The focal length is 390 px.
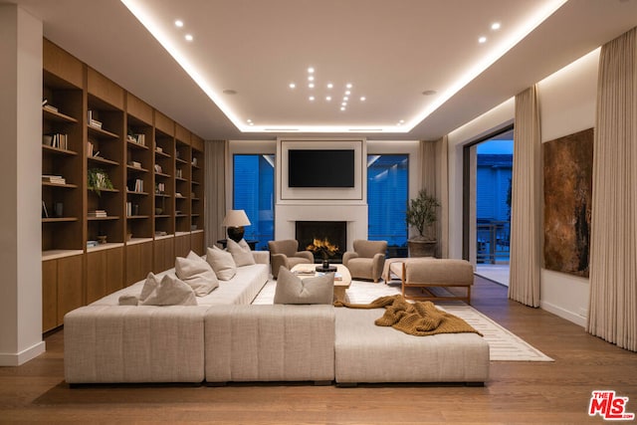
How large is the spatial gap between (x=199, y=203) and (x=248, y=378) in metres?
6.78

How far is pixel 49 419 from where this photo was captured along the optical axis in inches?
92.8

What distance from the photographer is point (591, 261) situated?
13.1ft

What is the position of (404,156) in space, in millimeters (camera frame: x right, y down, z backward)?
(2089, -1352, -9438)

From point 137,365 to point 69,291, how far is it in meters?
1.94

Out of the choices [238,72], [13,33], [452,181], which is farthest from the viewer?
[452,181]

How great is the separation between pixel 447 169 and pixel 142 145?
20.0 ft

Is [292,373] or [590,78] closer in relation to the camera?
[292,373]

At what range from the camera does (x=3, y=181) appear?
10.5 feet

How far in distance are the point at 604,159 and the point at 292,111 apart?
187 inches

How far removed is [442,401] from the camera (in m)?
2.58

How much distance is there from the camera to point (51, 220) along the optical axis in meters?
3.86

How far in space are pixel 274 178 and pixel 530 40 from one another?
6.49m

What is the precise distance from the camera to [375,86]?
220 inches

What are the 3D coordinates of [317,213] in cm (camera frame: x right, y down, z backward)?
(-3, 2, -877)

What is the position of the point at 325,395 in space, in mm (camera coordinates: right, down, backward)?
(51, 1254, -2664)

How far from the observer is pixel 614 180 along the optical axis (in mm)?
3736

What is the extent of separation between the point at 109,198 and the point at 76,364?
325 cm

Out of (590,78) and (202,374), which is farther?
(590,78)

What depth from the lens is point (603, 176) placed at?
3.86 m

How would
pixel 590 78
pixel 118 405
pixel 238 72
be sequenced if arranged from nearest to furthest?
pixel 118 405, pixel 590 78, pixel 238 72

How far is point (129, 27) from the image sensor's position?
3.56 metres

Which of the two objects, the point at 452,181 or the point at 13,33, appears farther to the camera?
the point at 452,181
